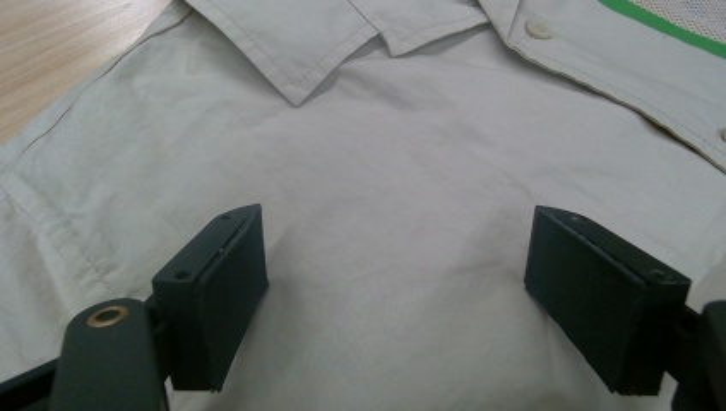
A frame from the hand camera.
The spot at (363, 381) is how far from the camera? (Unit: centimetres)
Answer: 8.9 centimetres.
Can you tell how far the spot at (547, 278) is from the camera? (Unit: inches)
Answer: 3.2 inches.
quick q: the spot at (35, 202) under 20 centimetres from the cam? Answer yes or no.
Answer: Yes.
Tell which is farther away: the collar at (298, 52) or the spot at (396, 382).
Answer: The collar at (298, 52).
